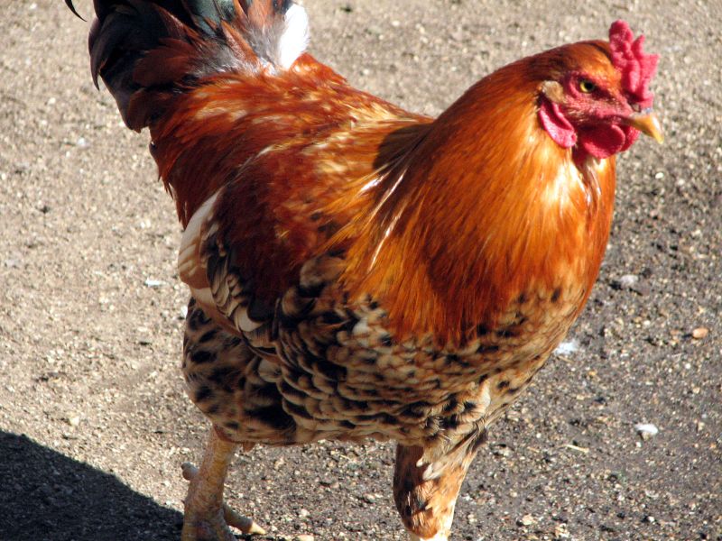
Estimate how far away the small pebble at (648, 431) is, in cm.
430.1
